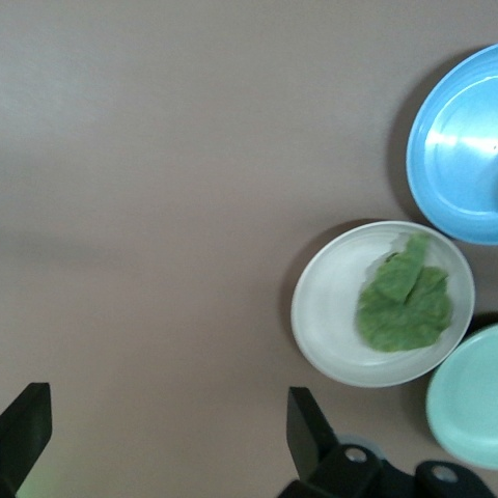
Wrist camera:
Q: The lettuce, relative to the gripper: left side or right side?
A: Right
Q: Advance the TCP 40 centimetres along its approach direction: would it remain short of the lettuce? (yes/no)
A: No
